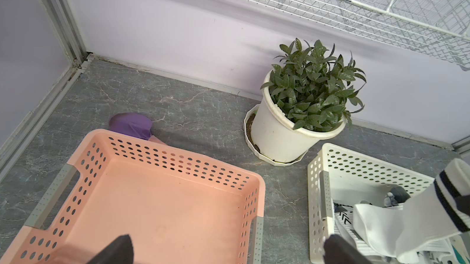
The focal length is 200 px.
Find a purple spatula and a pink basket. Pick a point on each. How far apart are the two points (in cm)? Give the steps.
Purple spatula: pixel (130, 124), depth ≈ 41.2 cm
Pink basket: pixel (166, 156), depth ≈ 34.9 cm
Gap in the image plane ≈ 10.9 cm
Depth gap = 41.2 - 34.9 = 6.3 cm
Total distance = √(gap in the image plane² + depth gap²) = √(10.9² + 6.3²) = 12.6 cm
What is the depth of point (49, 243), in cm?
27.4
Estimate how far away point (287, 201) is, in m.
0.42
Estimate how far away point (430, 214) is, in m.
0.28
